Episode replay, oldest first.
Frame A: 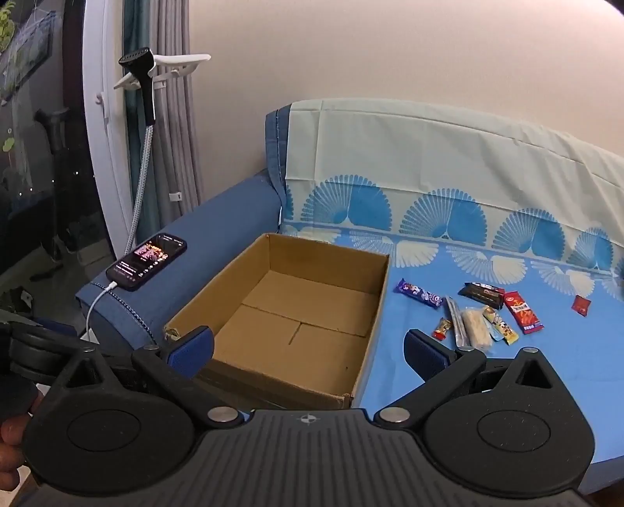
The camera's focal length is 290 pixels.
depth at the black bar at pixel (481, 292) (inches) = 24.5
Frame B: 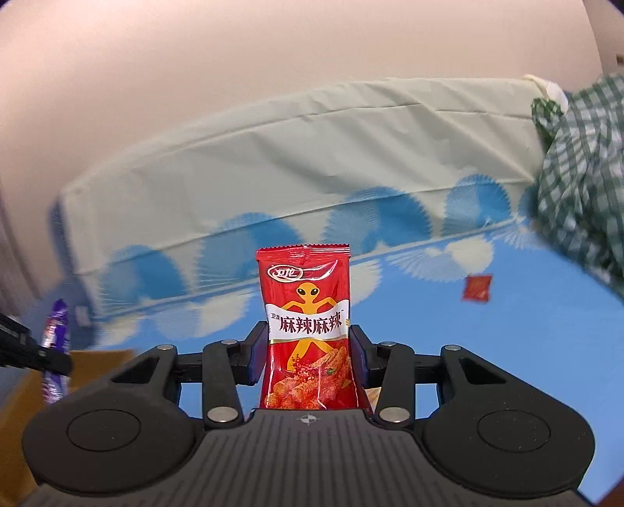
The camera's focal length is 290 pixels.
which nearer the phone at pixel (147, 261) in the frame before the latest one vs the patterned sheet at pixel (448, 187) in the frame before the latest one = phone
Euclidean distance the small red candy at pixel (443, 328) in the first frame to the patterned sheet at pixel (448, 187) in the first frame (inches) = 16.7
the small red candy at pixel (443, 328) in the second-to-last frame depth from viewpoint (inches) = 21.4
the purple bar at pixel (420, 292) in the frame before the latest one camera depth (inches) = 24.8
